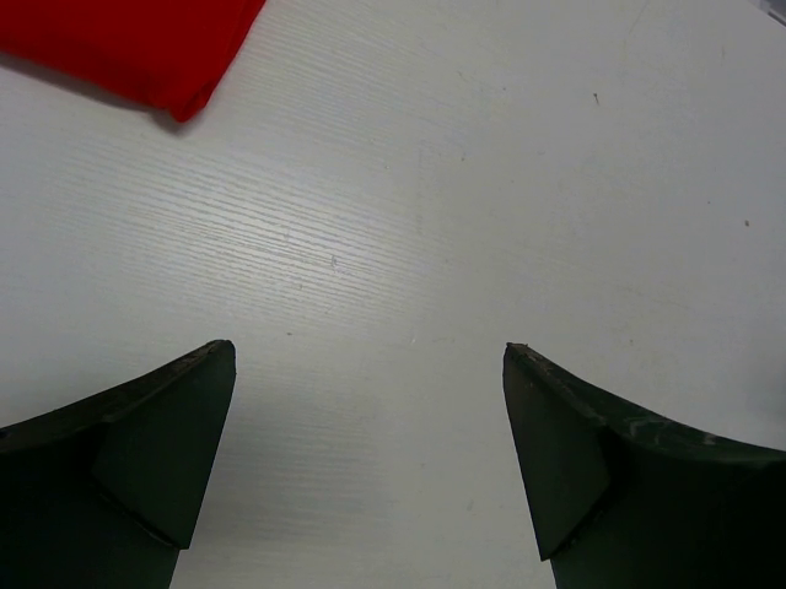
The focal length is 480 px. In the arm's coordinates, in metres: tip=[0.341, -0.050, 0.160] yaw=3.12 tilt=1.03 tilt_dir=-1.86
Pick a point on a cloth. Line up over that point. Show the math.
Cloth: at (162, 54)
Going straight down, the gripper lands at: (275, 347)
Gap right in the picture ≈ -0.067 m
Gap up in the picture ≈ 0.149 m
Picture right, in the arm's axes = (cos(yaw), sin(yaw)) = (cos(3.12), sin(3.12)) = (-1.000, 0.022)
Picture up, in the arm's axes = (-sin(yaw), cos(yaw)) = (-0.022, -1.000)
Move = gap right * picture right + gap up * picture up = -0.067 * (-1.000, 0.022) + 0.149 * (-0.022, -1.000) = (0.064, -0.150) m
New position = tip + move = (0.341, -0.050) + (0.064, -0.150) = (0.405, -0.200) m
Length of the move = sqrt(0.064^2 + (-0.150)^2) = 0.163 m
Lined up before the move (within 0.02 m)? 0.163 >= 0.02, so no
